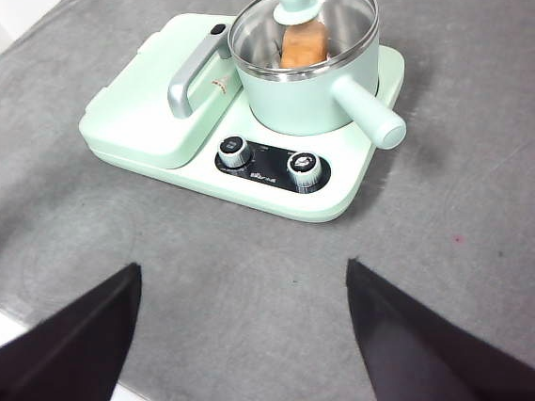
- How far left or right of the fingertips is the orange-brown potato at (306, 40)? (in inches)
- right 2.6 in
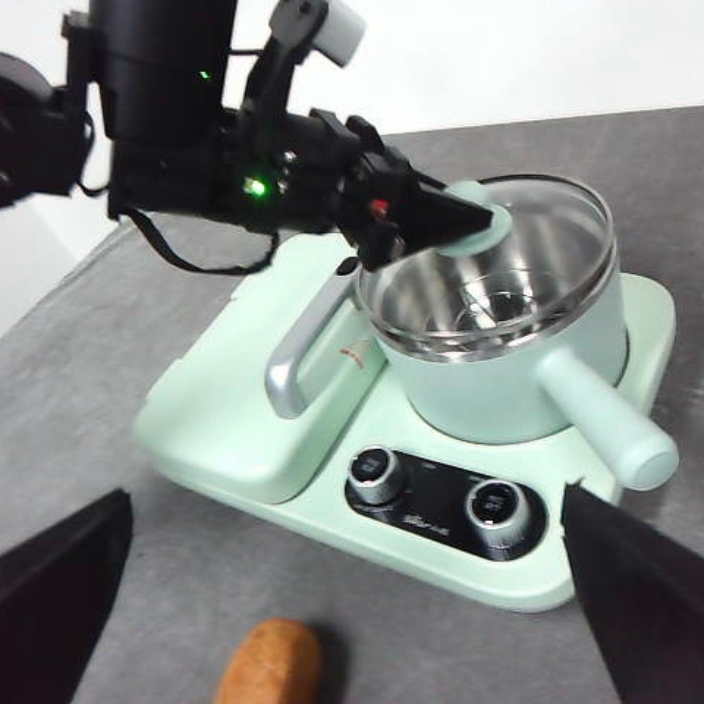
- How far left or right of the fingertips is the lid at (449, 304)? (in inches)
- right 2.6 in
